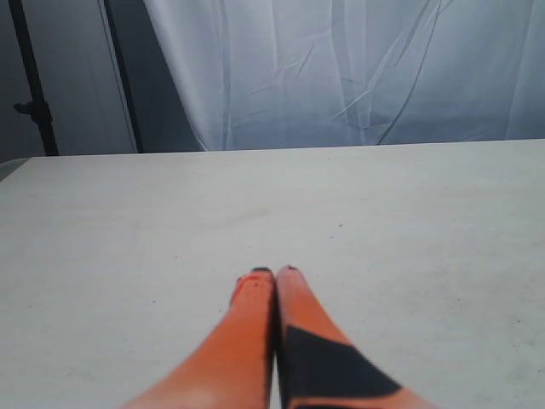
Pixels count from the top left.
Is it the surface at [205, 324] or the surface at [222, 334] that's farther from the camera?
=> surface at [205, 324]
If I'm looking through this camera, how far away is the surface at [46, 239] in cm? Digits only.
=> 48.4
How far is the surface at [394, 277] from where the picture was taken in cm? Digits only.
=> 40.5
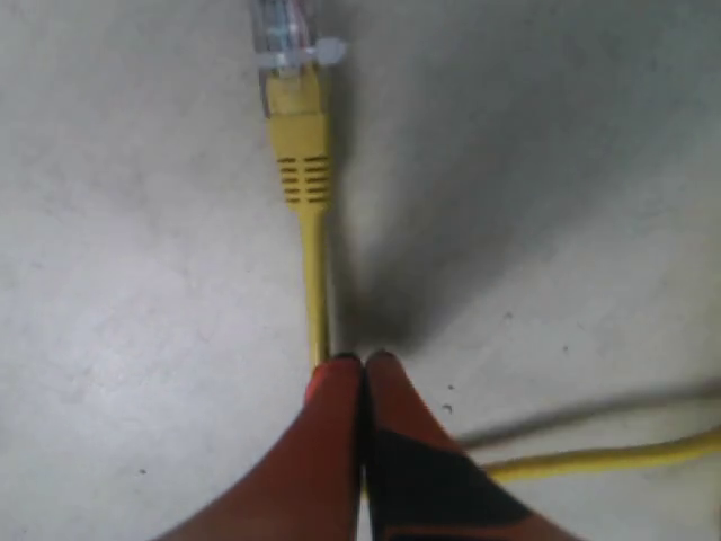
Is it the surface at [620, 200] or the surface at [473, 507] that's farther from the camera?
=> surface at [620, 200]
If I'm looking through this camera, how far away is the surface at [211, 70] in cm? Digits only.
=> 10.2
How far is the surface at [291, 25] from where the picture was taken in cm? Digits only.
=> 9.4
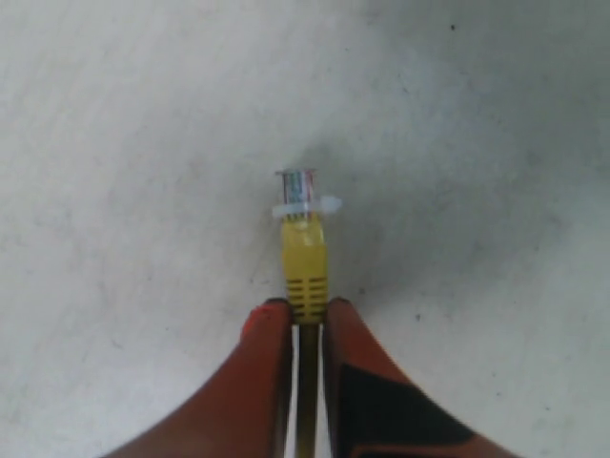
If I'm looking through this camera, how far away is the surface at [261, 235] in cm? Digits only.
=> 14.0
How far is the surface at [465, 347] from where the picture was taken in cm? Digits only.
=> 14.1
